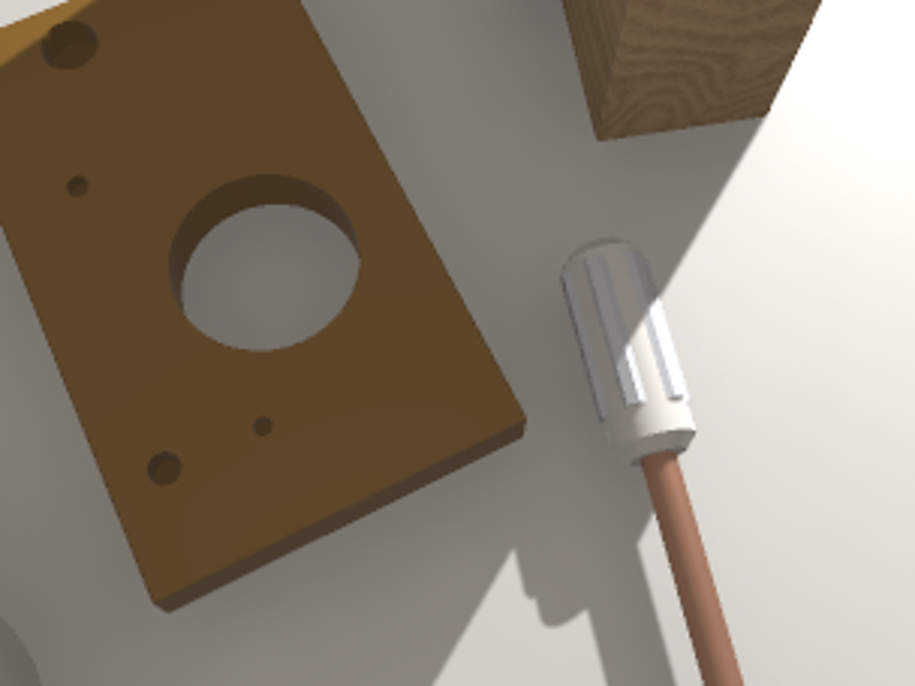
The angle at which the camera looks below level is 71 deg.
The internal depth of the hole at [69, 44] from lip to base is 1 centimetre.
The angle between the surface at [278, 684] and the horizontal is 0 deg.
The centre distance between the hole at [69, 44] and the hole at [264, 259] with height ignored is 7 centimetres.
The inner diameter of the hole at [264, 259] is 4 centimetres.
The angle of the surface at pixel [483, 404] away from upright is 90 deg.
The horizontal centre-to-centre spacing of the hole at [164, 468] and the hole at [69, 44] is 11 centimetres.
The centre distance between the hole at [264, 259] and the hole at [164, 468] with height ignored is 5 centimetres.
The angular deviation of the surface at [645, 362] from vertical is 82 deg.
